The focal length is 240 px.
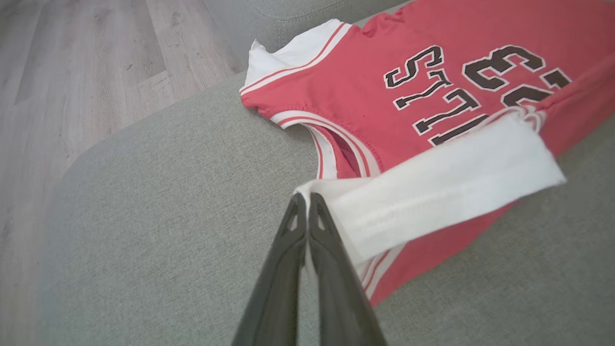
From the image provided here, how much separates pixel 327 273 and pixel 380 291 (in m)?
0.104

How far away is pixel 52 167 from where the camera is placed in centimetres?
77.5

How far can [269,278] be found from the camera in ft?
0.206

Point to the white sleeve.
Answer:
(432, 187)

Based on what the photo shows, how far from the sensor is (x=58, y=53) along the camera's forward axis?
1.132 meters

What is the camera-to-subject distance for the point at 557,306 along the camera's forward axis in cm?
14.1

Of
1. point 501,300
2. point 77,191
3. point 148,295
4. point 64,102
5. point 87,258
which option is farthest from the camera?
point 64,102

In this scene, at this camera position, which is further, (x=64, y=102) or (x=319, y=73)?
(x=64, y=102)

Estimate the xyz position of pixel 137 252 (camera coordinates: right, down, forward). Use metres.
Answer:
(-0.148, 0.061, 0.200)

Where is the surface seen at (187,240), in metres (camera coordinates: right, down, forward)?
(-0.101, 0.048, 0.196)

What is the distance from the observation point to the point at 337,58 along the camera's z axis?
26.0 cm

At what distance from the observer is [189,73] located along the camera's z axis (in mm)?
895

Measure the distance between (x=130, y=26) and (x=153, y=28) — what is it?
0.161m

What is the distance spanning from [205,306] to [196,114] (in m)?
0.208

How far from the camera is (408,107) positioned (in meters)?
0.210

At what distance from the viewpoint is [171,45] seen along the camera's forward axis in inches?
39.23

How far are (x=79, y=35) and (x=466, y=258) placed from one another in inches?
73.86

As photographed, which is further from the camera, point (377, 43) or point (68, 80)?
point (68, 80)
